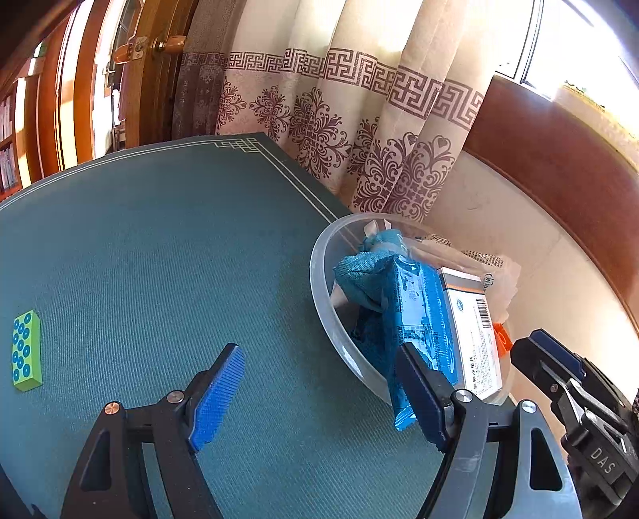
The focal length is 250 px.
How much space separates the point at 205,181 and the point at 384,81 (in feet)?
0.936

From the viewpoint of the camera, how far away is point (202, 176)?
0.914ft

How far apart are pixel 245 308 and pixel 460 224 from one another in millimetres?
263

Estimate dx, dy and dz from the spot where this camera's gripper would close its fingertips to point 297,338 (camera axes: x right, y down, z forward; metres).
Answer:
(-0.017, 0.007, 0.043)

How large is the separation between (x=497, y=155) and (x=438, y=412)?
266 mm

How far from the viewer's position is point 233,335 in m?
0.160

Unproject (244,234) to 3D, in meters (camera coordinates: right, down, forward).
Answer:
(-0.075, -0.046, 0.229)

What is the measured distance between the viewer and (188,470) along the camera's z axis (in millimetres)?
40

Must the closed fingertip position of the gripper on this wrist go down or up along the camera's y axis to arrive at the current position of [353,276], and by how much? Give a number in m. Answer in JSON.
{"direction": "up", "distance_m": 0.038}

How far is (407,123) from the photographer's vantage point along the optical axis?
0.210m

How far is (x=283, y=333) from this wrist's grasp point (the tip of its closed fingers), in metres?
0.051

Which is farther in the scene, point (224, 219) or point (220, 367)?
point (224, 219)

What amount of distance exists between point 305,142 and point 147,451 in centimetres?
43.2

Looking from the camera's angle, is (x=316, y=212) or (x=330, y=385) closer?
(x=330, y=385)

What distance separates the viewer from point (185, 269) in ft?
0.598

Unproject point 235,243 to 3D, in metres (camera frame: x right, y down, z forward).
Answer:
(-0.080, -0.035, 0.217)

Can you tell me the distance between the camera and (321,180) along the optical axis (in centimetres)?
34.3

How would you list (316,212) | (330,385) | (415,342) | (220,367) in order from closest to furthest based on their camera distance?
(220,367) → (415,342) → (330,385) → (316,212)

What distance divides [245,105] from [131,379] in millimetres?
605

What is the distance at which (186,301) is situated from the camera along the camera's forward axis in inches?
6.48

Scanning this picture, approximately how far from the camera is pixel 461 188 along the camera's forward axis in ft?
0.818

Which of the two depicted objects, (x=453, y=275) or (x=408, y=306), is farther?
(x=453, y=275)

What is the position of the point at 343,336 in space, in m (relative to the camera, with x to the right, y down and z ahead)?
(0.013, 0.033, 0.143)

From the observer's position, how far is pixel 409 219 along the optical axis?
0.275m

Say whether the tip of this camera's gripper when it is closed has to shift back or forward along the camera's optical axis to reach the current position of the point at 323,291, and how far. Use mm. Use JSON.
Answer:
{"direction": "forward", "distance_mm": 31}

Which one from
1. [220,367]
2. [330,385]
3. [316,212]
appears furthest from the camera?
[316,212]

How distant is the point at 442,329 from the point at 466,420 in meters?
0.088
